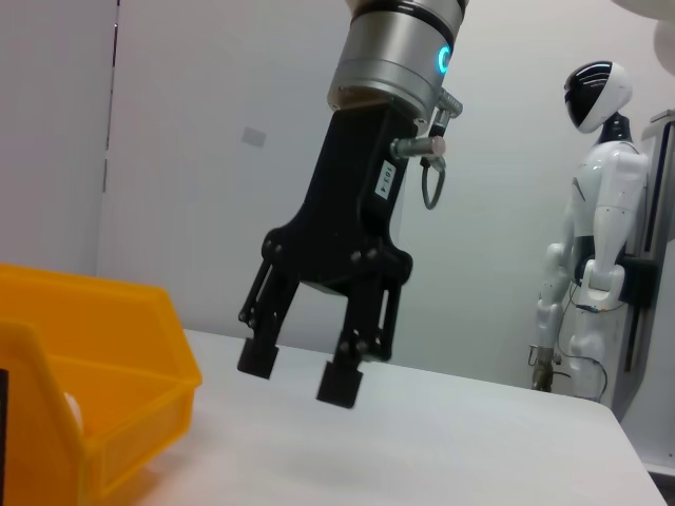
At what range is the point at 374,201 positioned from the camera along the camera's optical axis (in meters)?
0.384

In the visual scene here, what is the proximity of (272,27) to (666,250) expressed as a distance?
1.443 meters

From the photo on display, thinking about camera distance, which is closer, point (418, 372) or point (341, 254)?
point (341, 254)

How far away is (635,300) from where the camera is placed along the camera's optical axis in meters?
1.814

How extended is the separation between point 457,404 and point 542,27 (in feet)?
7.106

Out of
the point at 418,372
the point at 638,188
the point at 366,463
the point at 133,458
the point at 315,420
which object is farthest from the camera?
the point at 638,188

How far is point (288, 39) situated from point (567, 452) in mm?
569

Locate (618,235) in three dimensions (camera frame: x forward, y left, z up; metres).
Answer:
(1.706, -0.758, 0.053)

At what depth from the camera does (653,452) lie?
1842 millimetres

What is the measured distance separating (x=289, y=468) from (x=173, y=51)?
57.9 cm

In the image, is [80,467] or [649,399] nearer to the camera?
[80,467]

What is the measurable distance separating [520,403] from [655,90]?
7.093 feet

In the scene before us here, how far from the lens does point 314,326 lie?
83.0 cm

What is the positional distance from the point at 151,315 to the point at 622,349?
1.700m

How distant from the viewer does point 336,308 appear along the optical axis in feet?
2.707

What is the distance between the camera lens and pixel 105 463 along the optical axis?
1.122 ft

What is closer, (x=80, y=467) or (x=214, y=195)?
(x=80, y=467)

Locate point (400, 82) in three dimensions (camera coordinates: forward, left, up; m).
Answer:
(0.389, -0.042, 0.104)

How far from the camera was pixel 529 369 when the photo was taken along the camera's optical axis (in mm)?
2573

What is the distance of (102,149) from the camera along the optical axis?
0.841 metres

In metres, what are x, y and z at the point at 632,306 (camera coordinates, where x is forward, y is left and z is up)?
(1.827, -0.849, -0.143)

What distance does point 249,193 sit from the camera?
829mm

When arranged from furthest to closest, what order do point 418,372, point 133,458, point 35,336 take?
point 418,372, point 133,458, point 35,336
